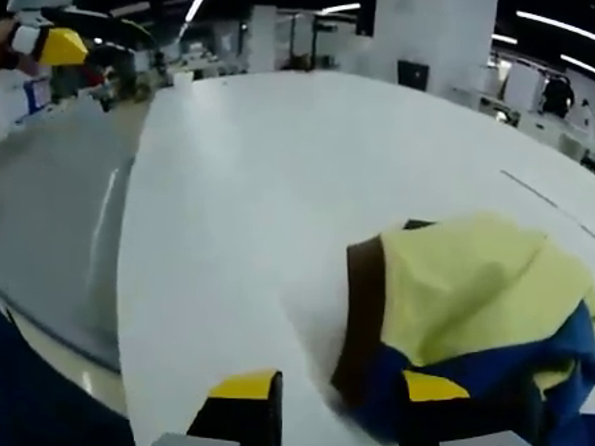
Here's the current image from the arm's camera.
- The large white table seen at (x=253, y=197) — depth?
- 31.2 centimetres.
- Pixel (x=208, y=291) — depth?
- 20.1 centimetres.
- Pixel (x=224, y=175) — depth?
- 36.2 centimetres.
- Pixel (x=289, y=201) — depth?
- 30.3 centimetres.
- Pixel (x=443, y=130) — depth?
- 58.1 centimetres.
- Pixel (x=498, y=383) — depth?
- 9.4 centimetres.
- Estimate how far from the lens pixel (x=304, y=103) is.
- 73.8 centimetres.
